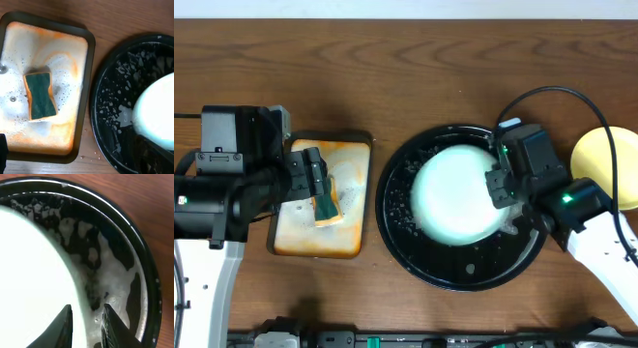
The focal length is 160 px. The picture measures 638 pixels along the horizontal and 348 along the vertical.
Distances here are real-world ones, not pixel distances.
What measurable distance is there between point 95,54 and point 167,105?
0.191 meters

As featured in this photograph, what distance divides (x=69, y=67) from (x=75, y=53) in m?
0.034

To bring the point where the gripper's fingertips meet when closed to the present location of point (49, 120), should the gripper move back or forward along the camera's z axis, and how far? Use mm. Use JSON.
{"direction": "forward", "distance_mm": 225}

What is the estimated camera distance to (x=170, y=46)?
0.425 meters

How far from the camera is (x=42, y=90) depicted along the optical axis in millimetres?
295

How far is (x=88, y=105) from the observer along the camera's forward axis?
359 millimetres

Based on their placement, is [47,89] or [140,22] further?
[140,22]

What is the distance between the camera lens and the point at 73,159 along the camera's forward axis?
32.3 cm

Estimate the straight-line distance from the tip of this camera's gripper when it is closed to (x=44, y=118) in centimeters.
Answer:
21.5

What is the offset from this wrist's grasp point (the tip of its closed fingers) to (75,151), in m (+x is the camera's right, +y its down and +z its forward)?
(-0.013, 0.101, 0.235)

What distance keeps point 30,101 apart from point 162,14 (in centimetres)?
40.1

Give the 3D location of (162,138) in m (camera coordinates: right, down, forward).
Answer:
(0.166, 0.115, 0.368)

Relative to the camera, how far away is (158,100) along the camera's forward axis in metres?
0.355

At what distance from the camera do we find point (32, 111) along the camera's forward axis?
29.2 cm

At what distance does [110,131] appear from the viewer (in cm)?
37.2

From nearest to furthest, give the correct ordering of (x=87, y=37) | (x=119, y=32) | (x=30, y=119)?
(x=30, y=119) → (x=87, y=37) → (x=119, y=32)

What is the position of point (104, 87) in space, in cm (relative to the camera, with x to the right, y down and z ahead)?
(3.8, 0.1, 36.9)

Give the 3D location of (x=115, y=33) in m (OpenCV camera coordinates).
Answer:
(0.068, -0.129, 0.388)

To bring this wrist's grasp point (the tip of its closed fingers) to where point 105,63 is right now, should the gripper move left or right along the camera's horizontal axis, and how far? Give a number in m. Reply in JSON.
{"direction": "right", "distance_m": 0.054}

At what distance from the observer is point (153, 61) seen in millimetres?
413

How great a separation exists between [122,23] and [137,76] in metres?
0.133

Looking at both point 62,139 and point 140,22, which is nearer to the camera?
point 62,139

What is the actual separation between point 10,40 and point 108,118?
27.0 cm

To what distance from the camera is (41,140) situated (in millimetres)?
313

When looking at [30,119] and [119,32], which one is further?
[119,32]

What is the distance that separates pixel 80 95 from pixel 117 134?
131 millimetres

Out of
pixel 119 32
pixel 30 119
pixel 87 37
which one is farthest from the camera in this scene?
pixel 119 32
